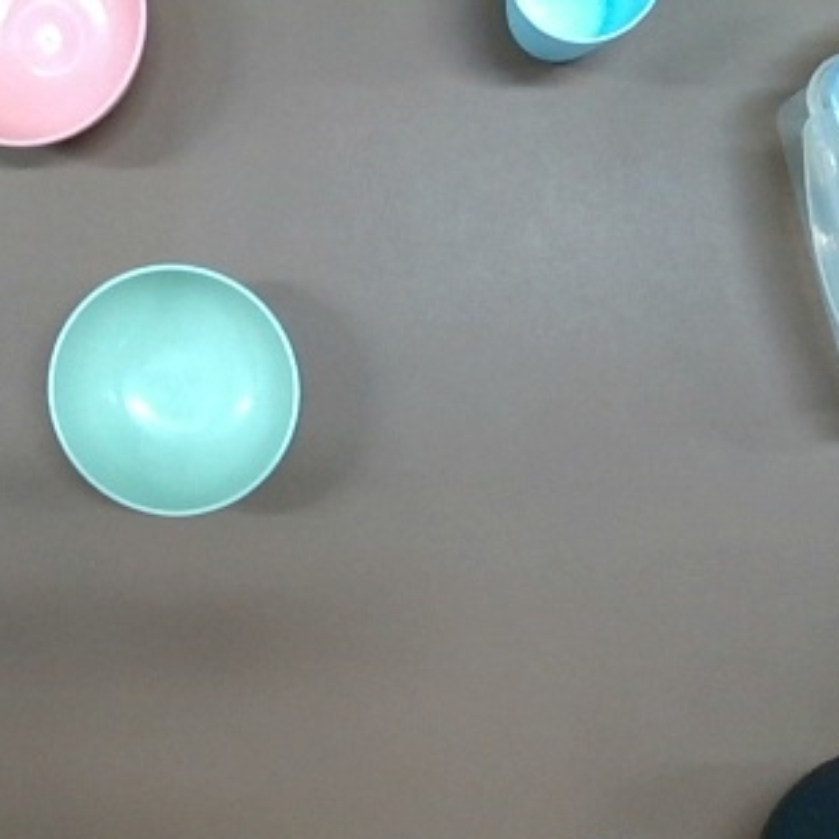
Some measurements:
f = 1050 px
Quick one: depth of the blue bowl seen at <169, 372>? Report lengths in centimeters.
approx. 59.6 centimeters
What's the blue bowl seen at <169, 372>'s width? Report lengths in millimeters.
approx. 137 millimeters
